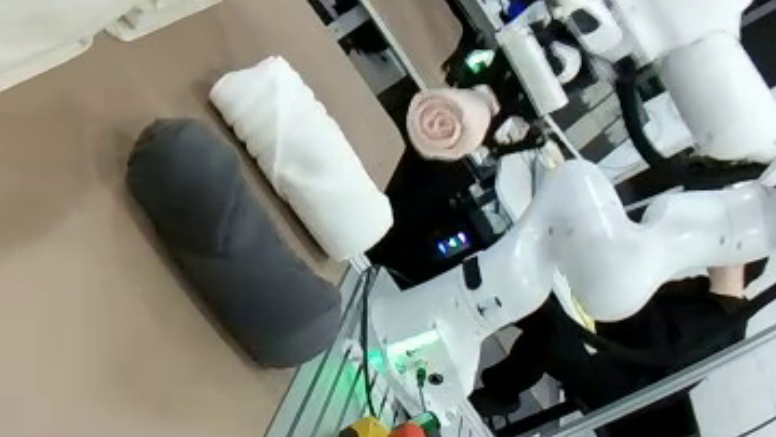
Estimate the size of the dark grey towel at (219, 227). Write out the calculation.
Actual span: about 20.8 cm
Edges: (148, 129), (314, 356)
Apparent span = sqrt((314 - 148)^2 + (356 - 129)^2) = 281 px
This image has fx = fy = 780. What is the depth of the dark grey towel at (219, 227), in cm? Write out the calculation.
Depth = focal length * actual span / apparent span = 780 * 20.8 / 281 = 57.7 cm
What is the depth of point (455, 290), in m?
1.089
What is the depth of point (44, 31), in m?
0.453
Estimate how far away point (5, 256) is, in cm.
44.5
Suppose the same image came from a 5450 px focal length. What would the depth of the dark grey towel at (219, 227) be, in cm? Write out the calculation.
Depth = focal length * actual span / apparent span = 5450 * 20.8 / 281 = 403.4 cm
